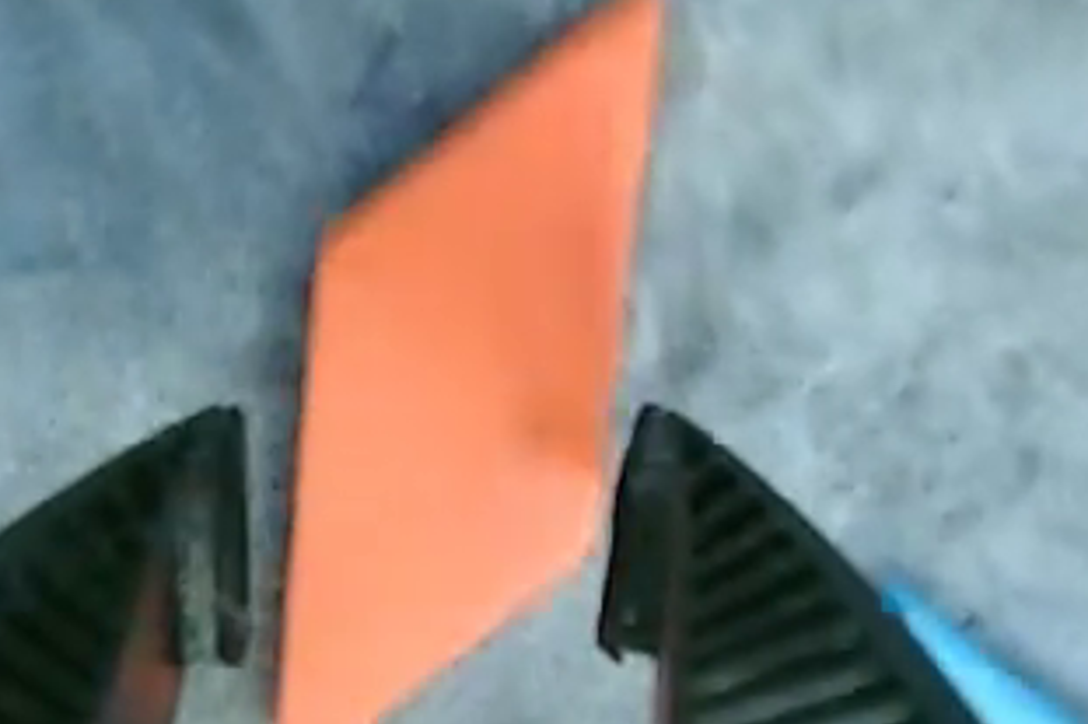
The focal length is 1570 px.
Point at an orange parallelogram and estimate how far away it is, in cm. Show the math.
Location: (467, 323)
Edges: (309, 367), (607, 405)
Apparent span = sqrt((607 - 309)^2 + (405 - 367)^2) = 300 px
Real span ≈ 2.5 cm
Depth = focal length * real span / apparent span = 1570 * 2.5 / 300 = 13.1 cm
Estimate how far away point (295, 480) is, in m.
0.133
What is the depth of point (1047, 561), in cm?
14.3
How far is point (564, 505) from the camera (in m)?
0.135
